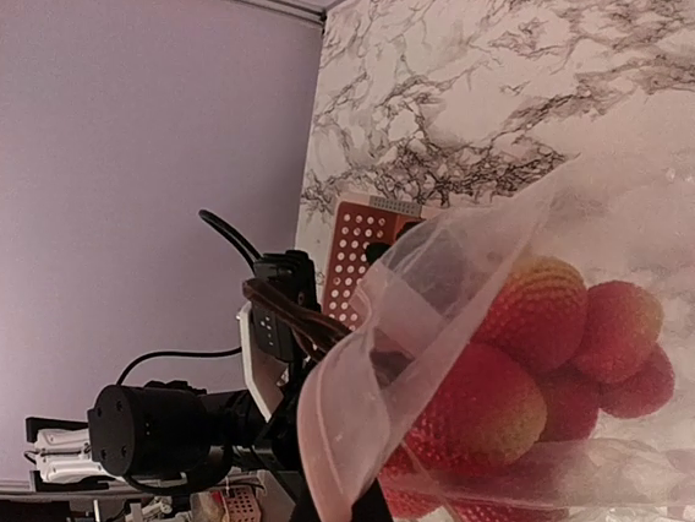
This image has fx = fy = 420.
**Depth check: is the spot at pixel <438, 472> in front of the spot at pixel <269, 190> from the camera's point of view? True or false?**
true

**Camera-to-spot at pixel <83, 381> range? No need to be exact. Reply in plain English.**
656 millimeters from the camera.

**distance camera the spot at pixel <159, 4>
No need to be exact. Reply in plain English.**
Around 614 millimeters.

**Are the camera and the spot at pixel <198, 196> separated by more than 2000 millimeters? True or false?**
false

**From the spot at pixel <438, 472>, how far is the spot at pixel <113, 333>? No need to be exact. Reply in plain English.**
Approximately 716 millimeters.

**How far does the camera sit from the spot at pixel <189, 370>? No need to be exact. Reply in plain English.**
Maybe 771 millimeters.

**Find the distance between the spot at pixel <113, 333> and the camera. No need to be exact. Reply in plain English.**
677 millimeters.

